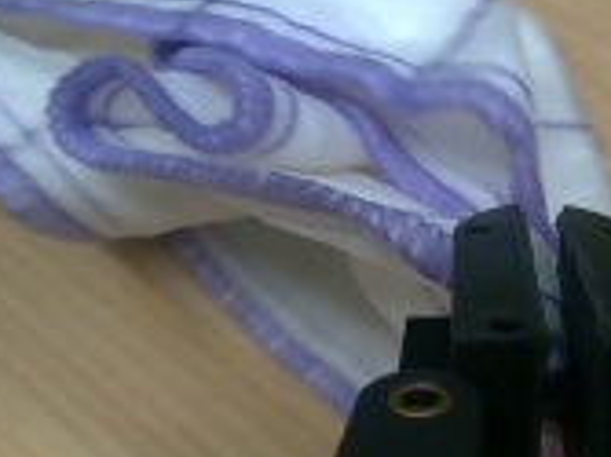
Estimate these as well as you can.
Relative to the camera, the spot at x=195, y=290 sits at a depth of 19.3cm.
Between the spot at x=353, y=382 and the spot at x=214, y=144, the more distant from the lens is the spot at x=353, y=382.
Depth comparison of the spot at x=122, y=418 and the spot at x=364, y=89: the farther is the spot at x=122, y=418.
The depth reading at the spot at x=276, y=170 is 11.6cm.
